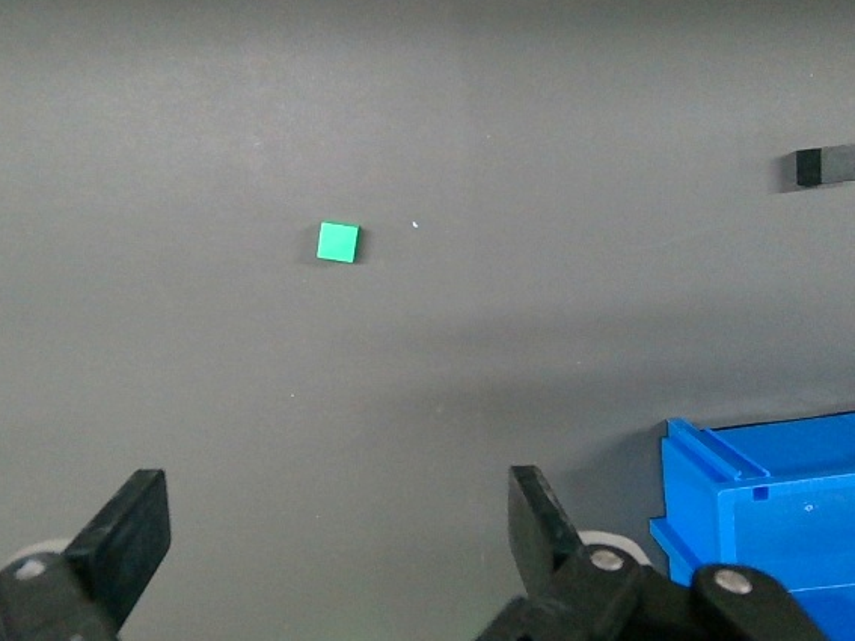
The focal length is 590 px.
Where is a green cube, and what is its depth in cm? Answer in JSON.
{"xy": [337, 237], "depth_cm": 58.9}
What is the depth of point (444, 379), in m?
0.63
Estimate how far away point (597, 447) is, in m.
0.64
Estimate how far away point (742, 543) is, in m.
0.65
